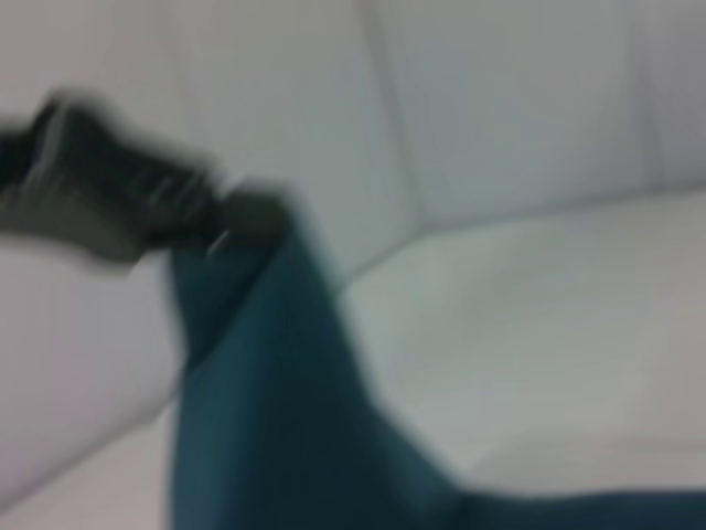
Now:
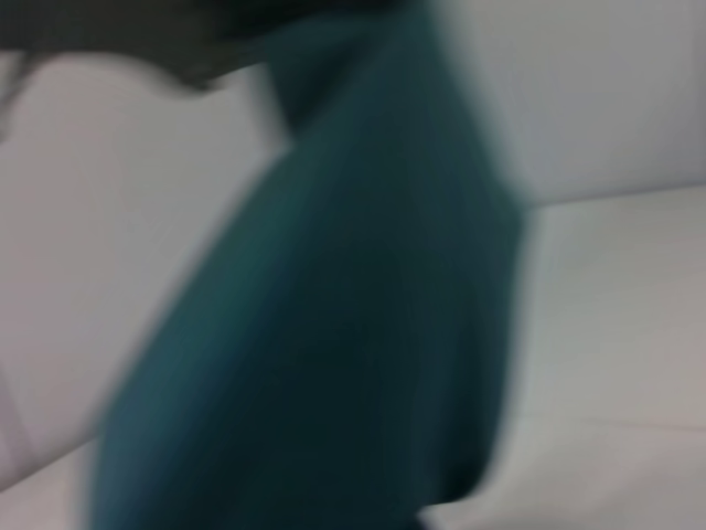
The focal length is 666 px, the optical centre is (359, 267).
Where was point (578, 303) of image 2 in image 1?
[537, 317]
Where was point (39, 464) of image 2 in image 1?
[2, 503]
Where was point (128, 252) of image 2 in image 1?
[88, 284]
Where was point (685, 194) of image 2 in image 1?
[643, 206]
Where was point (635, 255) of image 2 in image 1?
[593, 268]
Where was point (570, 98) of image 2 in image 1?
[528, 116]
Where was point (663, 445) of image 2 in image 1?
[611, 457]
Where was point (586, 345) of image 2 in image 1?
[542, 359]
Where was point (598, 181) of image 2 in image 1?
[559, 196]
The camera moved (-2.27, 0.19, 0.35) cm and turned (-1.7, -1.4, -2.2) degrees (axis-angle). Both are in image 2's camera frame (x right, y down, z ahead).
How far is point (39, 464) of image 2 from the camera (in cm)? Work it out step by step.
Same point in image 1: (2, 503)
Lens distortion: small
Without the rotation = (2, 503) rotated by (1.7, 1.4, 2.2) degrees = (18, 465)
Shift in x = 18 - 39 = -21 px
Pixels from centre = 18 - 359 = -341 px
Depth = (focal length * move right - pixels from centre * move ahead) / shift = (666 * (-2.27) - (-341) * 0.35) / (-21) = (-1511.82 - (-119.35)) / (-21) = -1392.47 / (-21) = 66.3 cm
